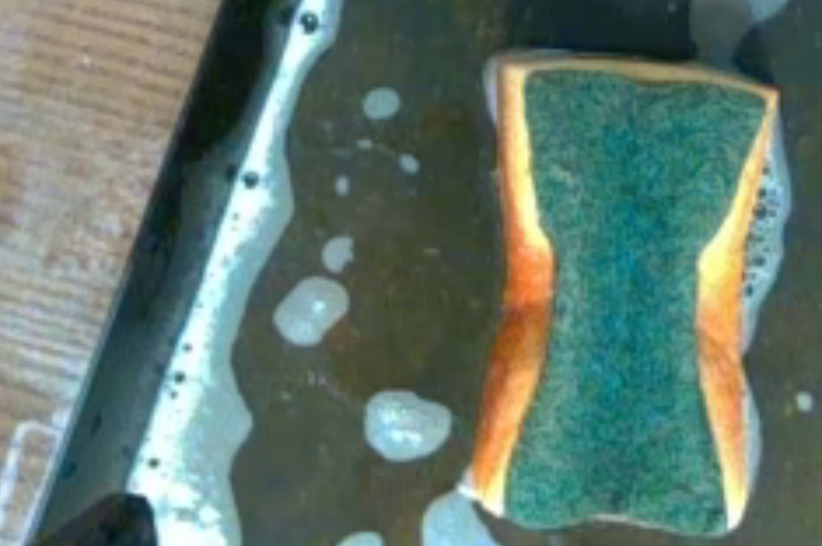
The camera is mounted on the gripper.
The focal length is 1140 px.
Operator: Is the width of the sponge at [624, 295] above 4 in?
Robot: no
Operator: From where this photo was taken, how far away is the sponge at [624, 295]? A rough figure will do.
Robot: 22 cm
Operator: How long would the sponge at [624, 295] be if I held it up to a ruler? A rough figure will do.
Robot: 9 cm
